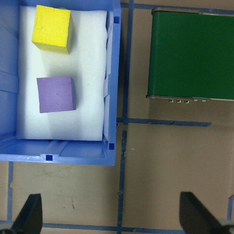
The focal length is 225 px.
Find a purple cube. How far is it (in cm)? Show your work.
Location: (56, 94)
Opposite edges: (55, 77), (57, 111)
Apparent size = sqrt((57 - 55)**2 + (111 - 77)**2) = 34 px
Real size ~ 5.8 cm
Distance = focal length * real size / apparent size = 225 * 5.8 / 34 = 38.4 cm
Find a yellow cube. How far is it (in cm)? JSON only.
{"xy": [52, 28], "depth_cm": 37.3}
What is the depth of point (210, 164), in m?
0.476
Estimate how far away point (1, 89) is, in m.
0.364
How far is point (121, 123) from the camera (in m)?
0.473
